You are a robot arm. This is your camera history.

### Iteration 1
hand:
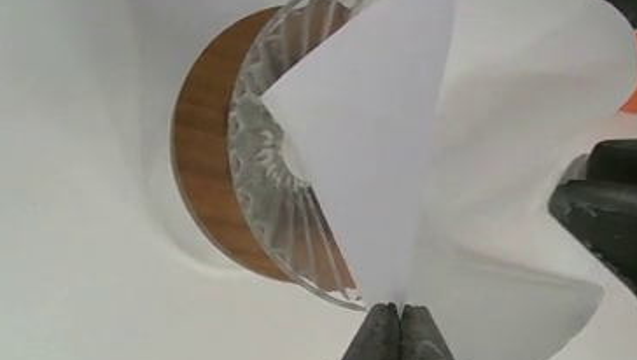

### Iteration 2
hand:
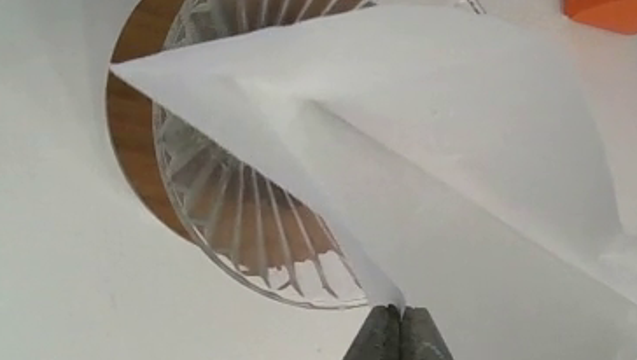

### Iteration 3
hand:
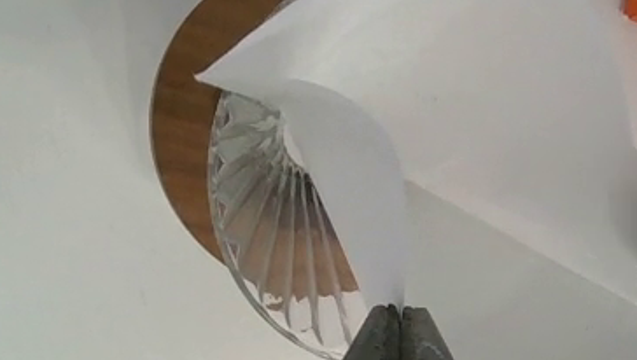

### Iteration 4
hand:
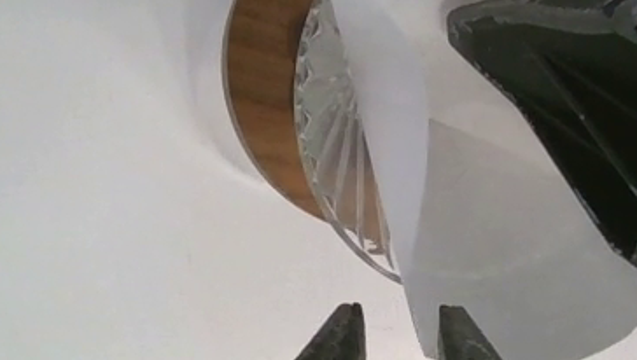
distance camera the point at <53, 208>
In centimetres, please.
34.1
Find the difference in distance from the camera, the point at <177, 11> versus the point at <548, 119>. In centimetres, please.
17.3
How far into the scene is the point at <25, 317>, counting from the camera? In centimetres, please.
34.0
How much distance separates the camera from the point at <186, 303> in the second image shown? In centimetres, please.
38.0
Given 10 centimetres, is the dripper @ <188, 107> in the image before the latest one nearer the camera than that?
no
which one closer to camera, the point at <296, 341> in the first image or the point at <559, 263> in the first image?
point at <559, 263> in the first image
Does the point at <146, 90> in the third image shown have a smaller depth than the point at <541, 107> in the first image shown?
no
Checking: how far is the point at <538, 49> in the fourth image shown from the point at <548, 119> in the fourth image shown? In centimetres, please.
2.2
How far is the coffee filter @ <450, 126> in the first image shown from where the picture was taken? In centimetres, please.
14.7
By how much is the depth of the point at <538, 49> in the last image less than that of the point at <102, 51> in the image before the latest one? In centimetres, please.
18.4
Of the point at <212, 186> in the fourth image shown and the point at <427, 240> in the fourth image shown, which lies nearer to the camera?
point at <427, 240> in the fourth image shown
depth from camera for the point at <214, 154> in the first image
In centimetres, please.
25.8
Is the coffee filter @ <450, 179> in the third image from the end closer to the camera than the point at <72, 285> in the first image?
yes
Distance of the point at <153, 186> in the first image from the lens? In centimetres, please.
39.4
